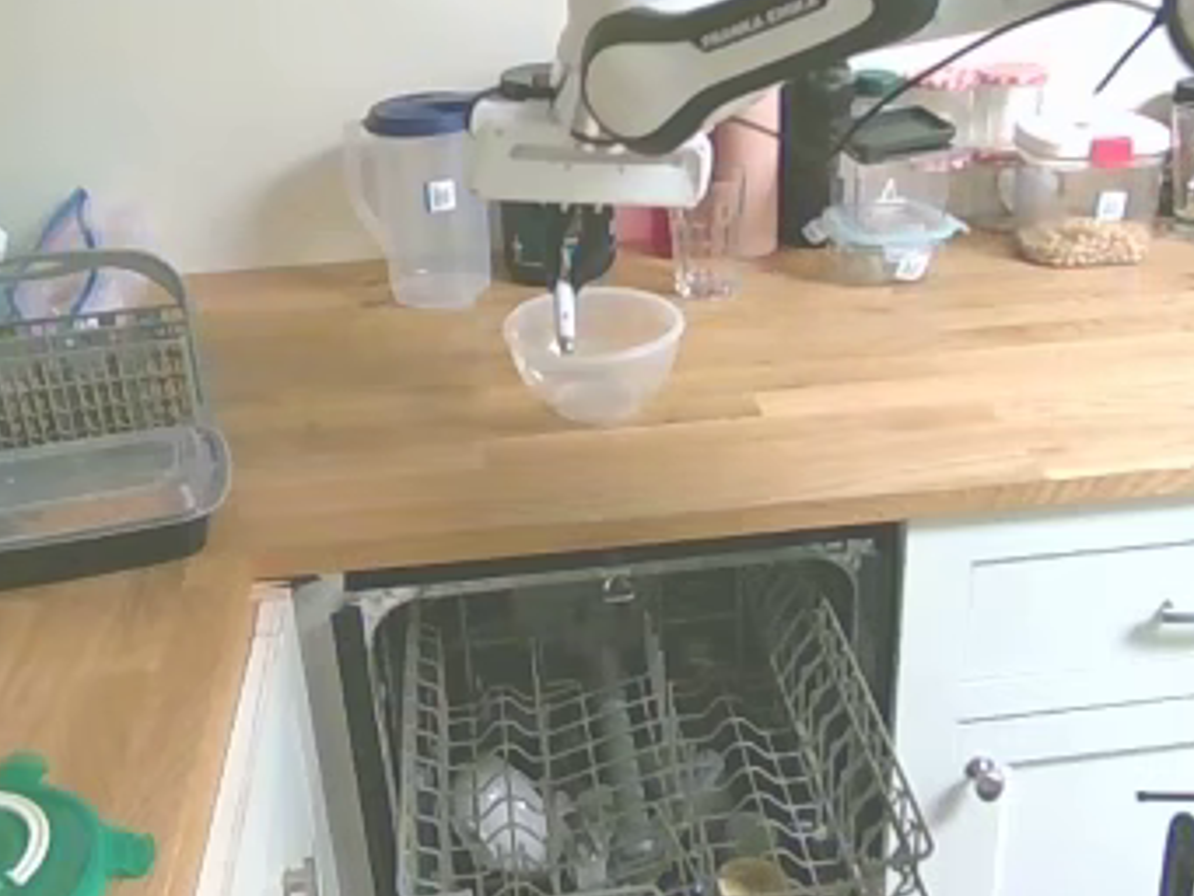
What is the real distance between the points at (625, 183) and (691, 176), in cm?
5.6
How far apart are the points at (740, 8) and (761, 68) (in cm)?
4.0
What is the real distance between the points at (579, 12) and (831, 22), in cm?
24.5
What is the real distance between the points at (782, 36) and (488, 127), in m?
0.301
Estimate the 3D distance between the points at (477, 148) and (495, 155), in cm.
1.8
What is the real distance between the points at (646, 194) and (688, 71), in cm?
25.2
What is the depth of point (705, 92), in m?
0.903
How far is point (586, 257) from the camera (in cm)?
118.7
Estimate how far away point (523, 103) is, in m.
1.087
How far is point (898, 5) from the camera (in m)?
0.822
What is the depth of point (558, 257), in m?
1.182
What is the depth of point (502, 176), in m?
1.111
